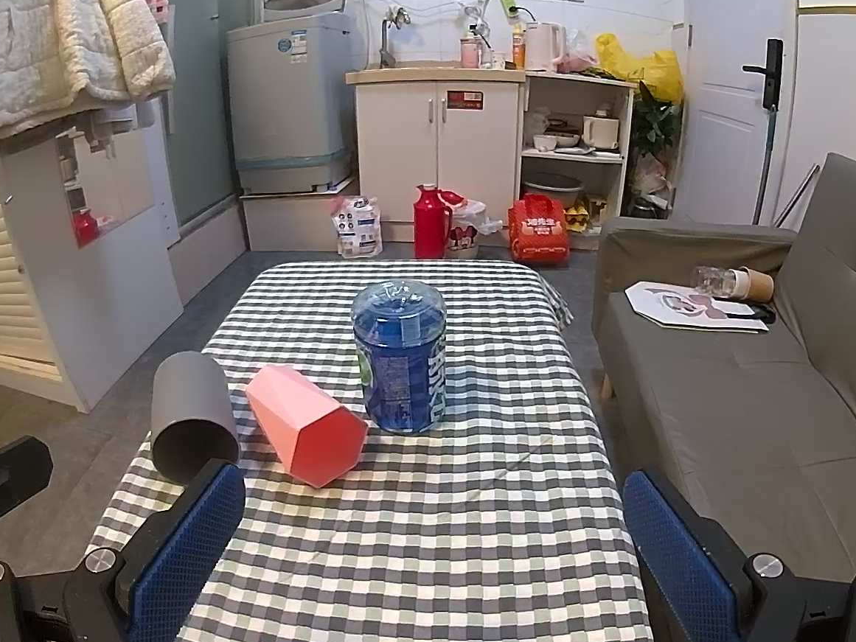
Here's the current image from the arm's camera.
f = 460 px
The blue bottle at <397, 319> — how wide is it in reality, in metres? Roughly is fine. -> 0.06 m
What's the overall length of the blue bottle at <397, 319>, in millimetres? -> 122 mm
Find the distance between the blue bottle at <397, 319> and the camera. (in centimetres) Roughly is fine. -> 32 cm
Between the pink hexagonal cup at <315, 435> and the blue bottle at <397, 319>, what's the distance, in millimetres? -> 100 mm
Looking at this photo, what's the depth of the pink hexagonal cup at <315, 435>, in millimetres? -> 299 mm
